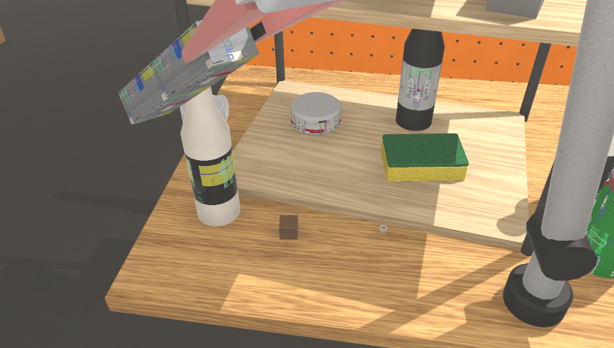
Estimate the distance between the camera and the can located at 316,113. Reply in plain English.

The can located at 316,113 appears at a camera distance of 822 millimetres.

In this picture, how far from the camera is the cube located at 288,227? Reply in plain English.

The distance from the camera to the cube located at 288,227 comes out to 665 millimetres.

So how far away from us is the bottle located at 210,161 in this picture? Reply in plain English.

Looking through the camera, the bottle located at 210,161 is about 628 millimetres away.

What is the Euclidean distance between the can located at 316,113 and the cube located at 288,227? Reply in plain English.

The 3D distance between the can located at 316,113 and the cube located at 288,227 comes to 232 millimetres.

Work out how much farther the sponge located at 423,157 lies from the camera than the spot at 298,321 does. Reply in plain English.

The front-to-back separation from the spot at 298,321 back to the sponge located at 423,157 is 149 millimetres.

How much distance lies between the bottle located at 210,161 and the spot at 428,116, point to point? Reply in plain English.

In the real scene, the bottle located at 210,161 and the spot at 428,116 are separated by 382 millimetres, point to point.

